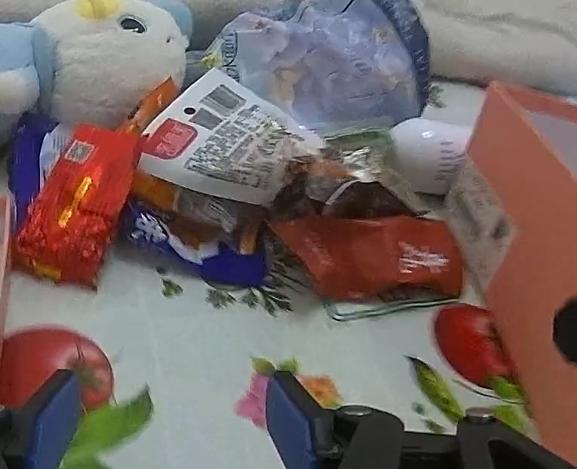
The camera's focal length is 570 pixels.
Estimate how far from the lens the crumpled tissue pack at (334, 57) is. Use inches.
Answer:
17.5 inches
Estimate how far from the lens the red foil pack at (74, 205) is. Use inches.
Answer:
12.2 inches
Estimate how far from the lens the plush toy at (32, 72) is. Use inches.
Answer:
13.4 inches
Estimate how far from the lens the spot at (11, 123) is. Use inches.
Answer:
13.5 inches
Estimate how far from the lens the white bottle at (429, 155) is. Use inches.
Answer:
16.8 inches
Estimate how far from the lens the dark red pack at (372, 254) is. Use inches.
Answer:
13.6 inches
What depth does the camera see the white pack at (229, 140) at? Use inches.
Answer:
14.0 inches
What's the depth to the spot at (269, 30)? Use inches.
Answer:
17.4 inches
